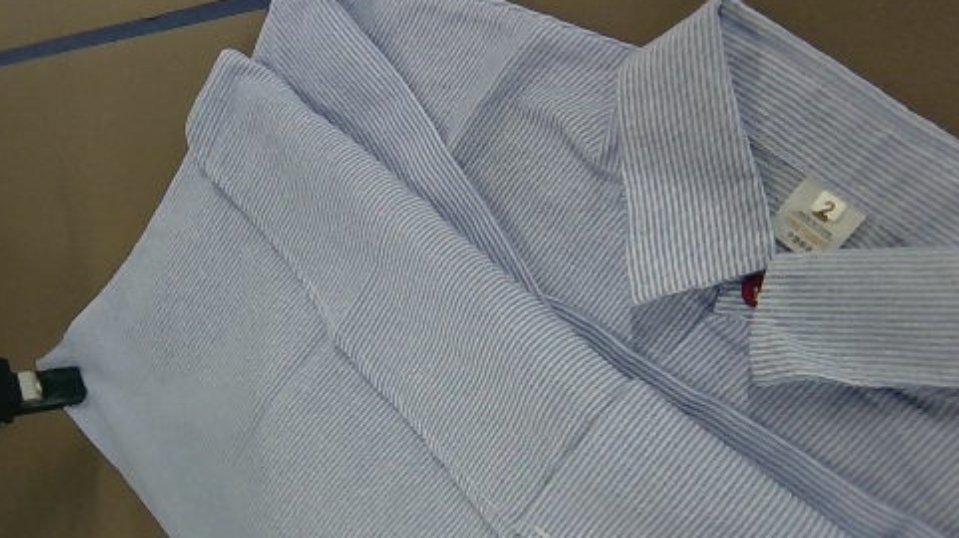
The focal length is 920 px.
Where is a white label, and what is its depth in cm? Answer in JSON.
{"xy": [816, 220], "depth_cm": 33.4}
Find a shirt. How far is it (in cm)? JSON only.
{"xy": [577, 533], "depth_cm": 37.2}
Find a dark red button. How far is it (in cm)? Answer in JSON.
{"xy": [754, 279], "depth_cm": 34.5}
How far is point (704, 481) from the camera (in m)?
0.338
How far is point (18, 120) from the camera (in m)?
0.606
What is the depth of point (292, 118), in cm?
46.2
